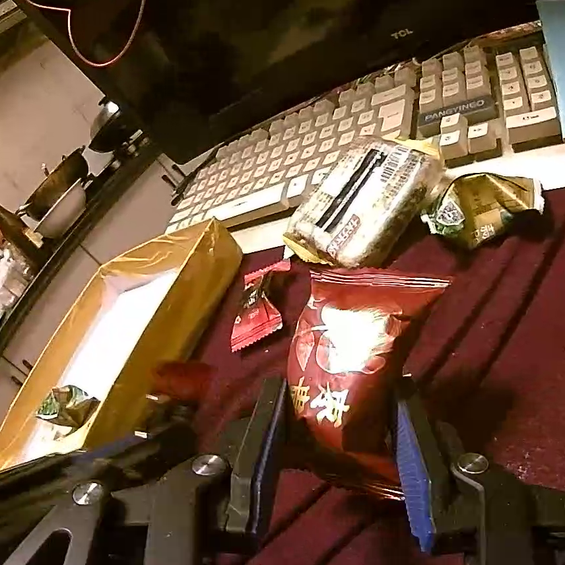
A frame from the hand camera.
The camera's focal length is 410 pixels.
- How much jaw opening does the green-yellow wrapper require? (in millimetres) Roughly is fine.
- My estimate is 33 mm.
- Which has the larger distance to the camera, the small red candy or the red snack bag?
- My answer is the small red candy.
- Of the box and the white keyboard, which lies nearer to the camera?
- The closer one is the box.
